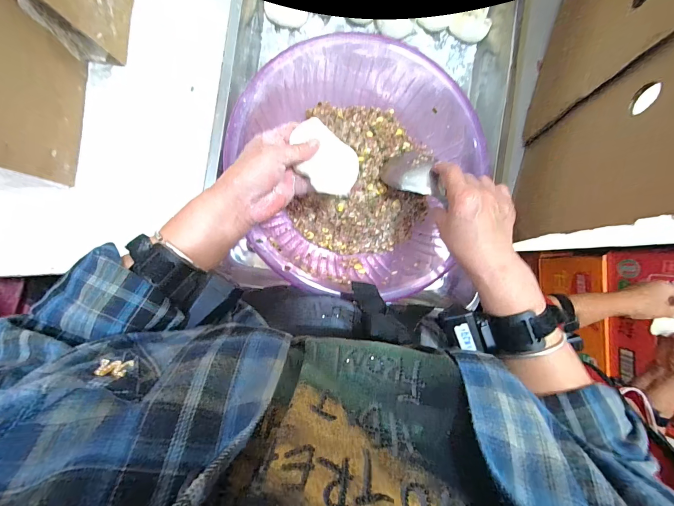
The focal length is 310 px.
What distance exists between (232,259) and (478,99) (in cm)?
45.3

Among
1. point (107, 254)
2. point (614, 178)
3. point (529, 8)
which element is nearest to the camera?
point (107, 254)

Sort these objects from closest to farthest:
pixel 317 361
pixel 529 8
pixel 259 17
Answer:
pixel 317 361
pixel 259 17
pixel 529 8

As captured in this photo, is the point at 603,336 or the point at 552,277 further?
the point at 552,277

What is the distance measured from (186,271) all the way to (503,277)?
29.6 centimetres

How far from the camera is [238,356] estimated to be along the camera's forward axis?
16.5cm

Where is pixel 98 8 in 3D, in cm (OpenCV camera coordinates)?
(-28.7, -29.4, 36.9)

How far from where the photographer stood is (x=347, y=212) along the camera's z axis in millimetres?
425

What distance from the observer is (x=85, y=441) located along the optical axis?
0.121 m

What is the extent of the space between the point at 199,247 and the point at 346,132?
0.248 m

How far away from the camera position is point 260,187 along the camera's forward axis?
0.294 metres

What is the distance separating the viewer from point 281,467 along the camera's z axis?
0.115 m

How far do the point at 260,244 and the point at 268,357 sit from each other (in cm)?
18.9

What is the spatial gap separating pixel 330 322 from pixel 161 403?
163 millimetres

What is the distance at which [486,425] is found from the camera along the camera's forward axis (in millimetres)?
147

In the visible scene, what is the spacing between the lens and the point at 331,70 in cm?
50.1

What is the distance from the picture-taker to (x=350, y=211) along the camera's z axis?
1.392 ft

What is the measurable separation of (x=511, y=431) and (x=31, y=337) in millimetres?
310

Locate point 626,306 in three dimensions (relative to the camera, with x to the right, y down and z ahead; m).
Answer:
(0.517, 0.096, 0.548)

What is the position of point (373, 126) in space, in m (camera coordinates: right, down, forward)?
(0.051, -0.179, 0.437)

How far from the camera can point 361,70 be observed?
0.514 metres

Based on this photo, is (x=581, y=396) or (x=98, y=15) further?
(x=98, y=15)

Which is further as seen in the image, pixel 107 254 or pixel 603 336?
pixel 603 336
